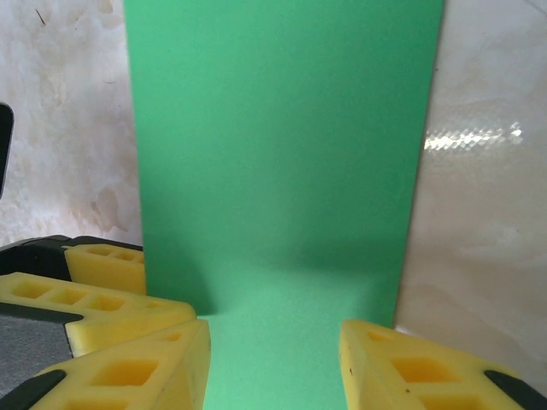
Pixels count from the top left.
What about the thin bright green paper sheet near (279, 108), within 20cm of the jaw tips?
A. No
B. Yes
B
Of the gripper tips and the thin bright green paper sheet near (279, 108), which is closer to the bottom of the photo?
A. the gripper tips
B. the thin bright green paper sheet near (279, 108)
A
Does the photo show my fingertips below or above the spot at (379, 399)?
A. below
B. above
B
